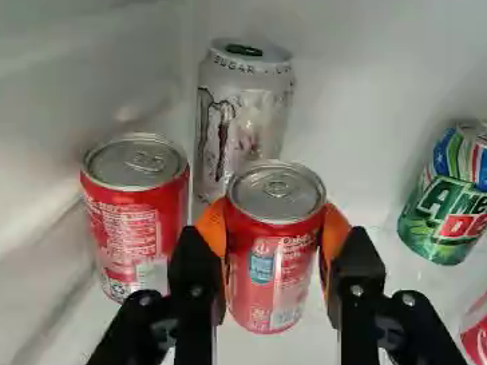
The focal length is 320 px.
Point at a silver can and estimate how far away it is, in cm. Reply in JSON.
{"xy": [244, 115], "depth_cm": 19.9}
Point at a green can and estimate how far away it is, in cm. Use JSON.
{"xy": [464, 189], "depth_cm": 24.3}
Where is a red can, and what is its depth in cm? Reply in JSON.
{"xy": [274, 257], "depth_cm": 12.8}
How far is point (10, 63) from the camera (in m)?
0.127
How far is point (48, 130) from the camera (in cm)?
15.7
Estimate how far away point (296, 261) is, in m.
0.132
